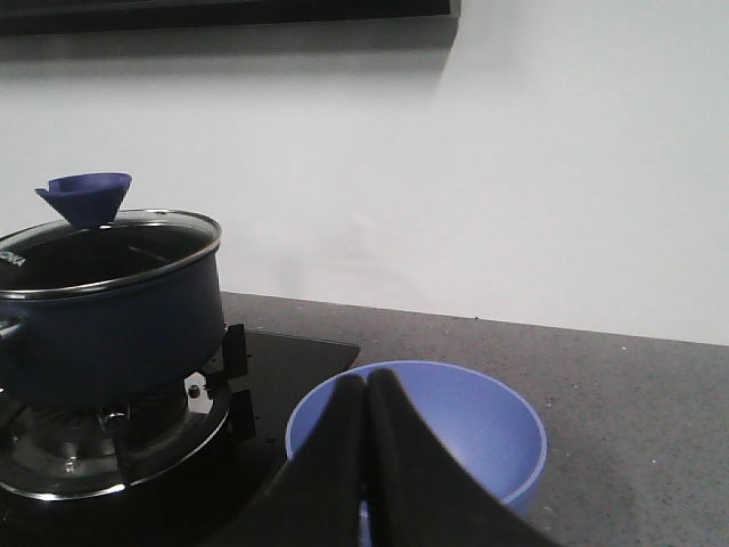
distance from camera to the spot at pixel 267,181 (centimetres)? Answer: around 64.2 cm
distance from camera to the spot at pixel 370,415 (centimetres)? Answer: around 9.3 cm
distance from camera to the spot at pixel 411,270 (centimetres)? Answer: around 62.4 cm
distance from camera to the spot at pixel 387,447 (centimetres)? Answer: around 8.3 cm
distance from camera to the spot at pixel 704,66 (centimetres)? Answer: around 47.0 cm
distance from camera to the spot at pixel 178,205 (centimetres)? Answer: around 69.3 cm
